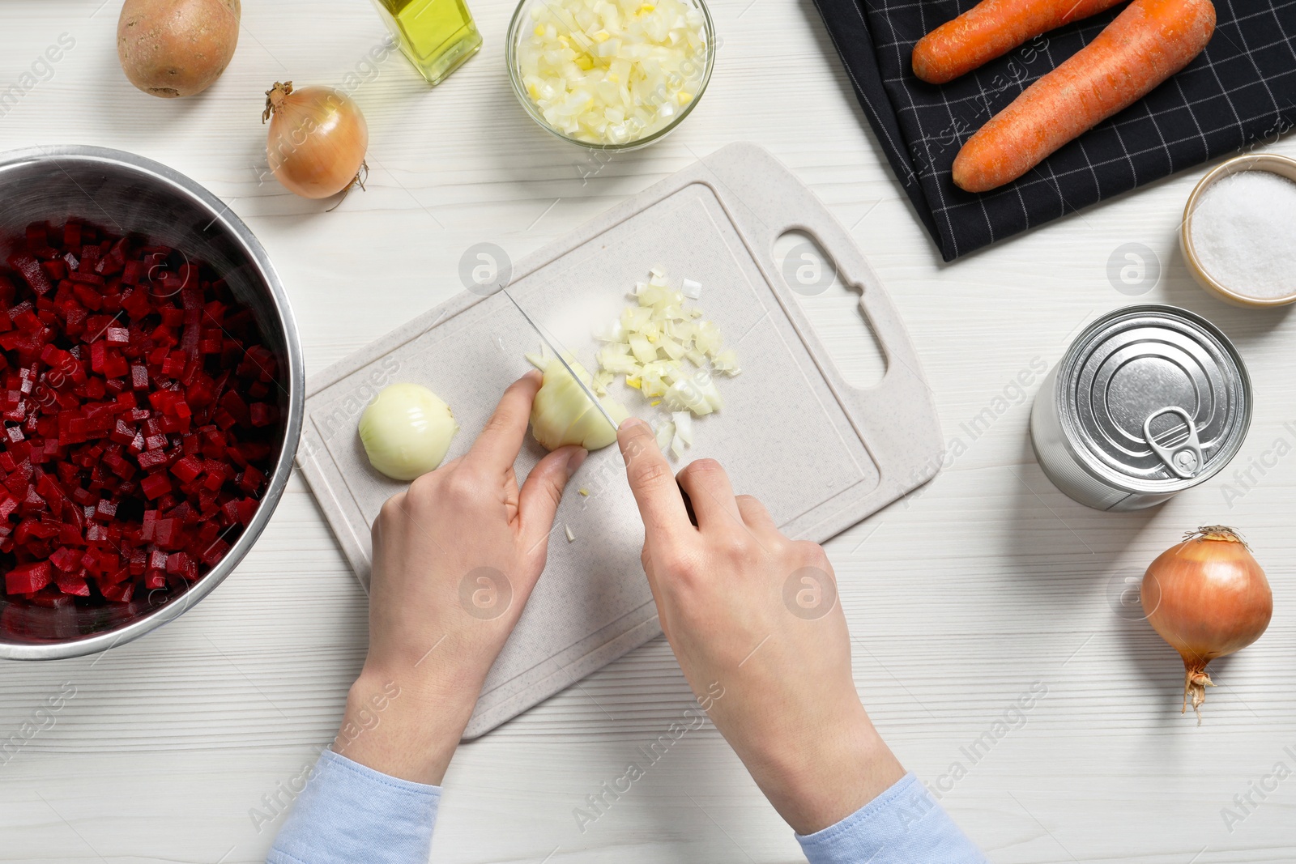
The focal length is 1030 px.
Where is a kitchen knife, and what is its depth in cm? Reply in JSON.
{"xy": [561, 358], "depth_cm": 43.5}
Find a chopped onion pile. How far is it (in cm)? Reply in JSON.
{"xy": [665, 356], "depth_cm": 48.7}
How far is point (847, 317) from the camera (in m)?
0.500
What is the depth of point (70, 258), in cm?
44.9
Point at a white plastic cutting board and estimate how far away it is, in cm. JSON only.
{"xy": [755, 429], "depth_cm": 48.9}
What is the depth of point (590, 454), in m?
0.486
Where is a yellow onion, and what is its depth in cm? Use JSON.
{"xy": [1205, 602], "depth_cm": 44.9}
